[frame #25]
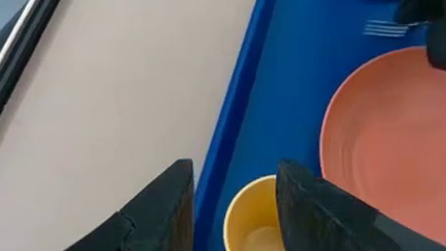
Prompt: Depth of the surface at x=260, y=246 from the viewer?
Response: Roughly 37.6 centimeters

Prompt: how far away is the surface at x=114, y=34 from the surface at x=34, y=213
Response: Roughly 23.1 centimeters

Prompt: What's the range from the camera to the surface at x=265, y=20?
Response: Roughly 49.5 centimeters

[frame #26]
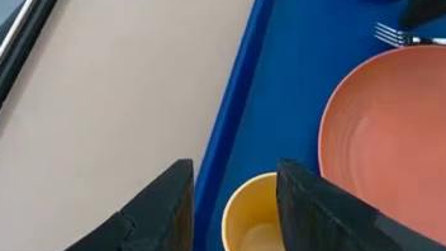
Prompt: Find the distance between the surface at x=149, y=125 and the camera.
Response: Roughly 44.7 centimeters

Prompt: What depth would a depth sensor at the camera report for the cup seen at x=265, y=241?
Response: Roughly 37.8 centimeters

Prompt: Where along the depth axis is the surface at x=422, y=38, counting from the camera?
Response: Roughly 47.1 centimeters

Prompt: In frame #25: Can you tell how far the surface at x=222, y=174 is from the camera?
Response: Roughly 41.4 centimeters

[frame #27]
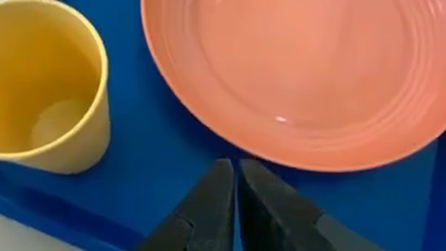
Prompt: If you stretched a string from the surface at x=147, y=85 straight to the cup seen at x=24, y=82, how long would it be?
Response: Roughly 8.7 centimeters

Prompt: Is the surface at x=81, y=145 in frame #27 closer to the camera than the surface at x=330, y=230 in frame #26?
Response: No

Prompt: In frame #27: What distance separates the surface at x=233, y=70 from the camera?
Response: Roughly 31.0 centimeters

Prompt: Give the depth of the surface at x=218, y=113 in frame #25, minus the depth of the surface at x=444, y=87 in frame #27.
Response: 14.2 centimeters

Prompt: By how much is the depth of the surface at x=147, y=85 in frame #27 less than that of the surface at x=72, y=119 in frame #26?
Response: 14.8 centimeters

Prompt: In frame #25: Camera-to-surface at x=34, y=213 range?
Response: Roughly 41.1 centimeters

